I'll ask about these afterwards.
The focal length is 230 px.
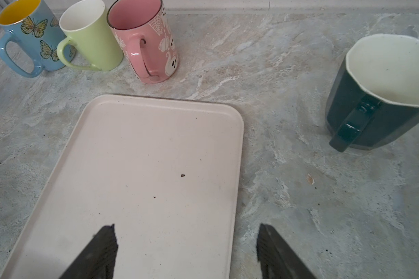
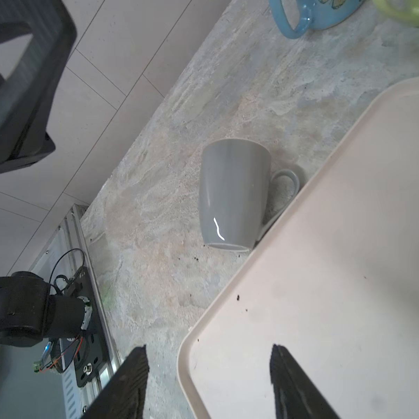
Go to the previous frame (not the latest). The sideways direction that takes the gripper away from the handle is left.
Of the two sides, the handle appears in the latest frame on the right.
